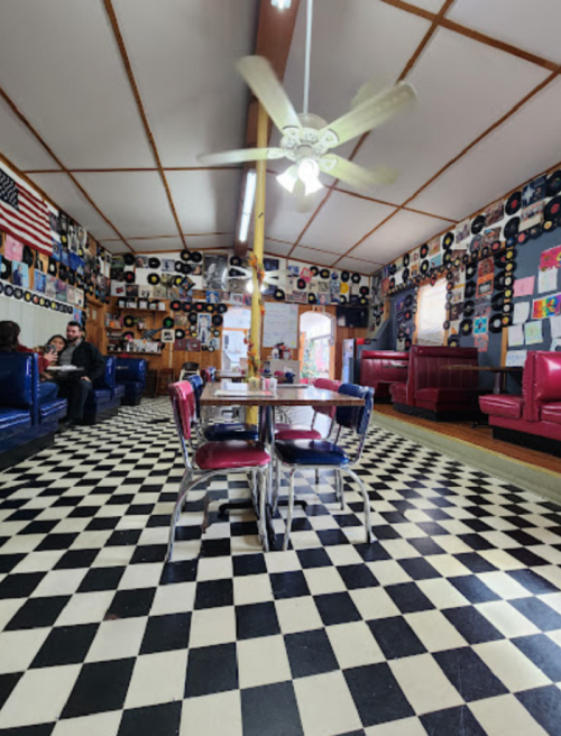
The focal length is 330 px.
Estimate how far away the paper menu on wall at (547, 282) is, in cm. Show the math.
Edge pixels: (548, 269), (548, 293)
Physical size ≈ 33.8 cm
Size in pixels = 293 − 269 = 24 px
Distance from the camera = focal length × physical size ÷ size in pixels = 330 × 33.8 ÷ 24 = 464.7 cm
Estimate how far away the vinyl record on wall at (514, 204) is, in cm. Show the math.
Edge pixels: (514, 192), (512, 215)
Physical size ≈ 36.5 cm
Size in pixels = √((514 − 512)² + (215 − 192)²) = 23 px
Distance from the camera = focal length × physical size ÷ size in pixels = 330 × 36.5 ÷ 23 = 523.7 cm
